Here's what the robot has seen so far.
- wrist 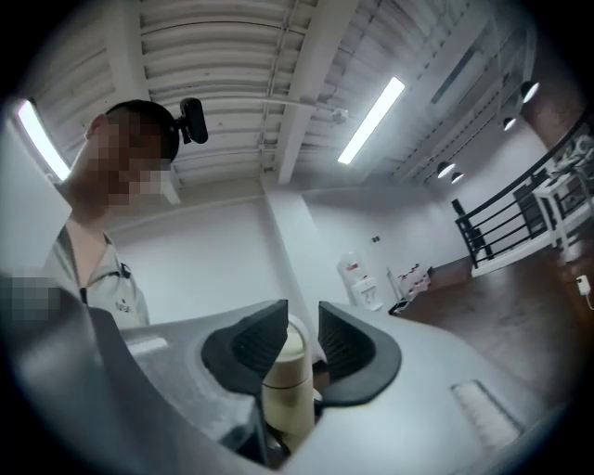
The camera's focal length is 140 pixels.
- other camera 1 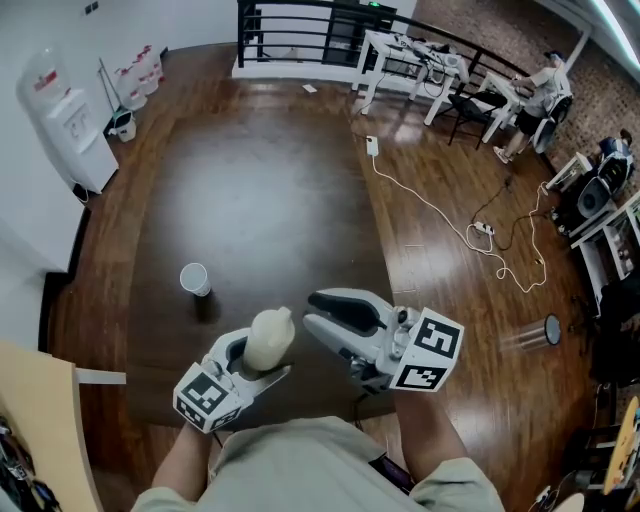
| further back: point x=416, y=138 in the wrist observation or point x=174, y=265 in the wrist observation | point x=416, y=138 in the wrist observation |
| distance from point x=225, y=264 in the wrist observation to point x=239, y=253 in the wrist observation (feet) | 0.8 |
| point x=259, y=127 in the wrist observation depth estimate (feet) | 4.7 |
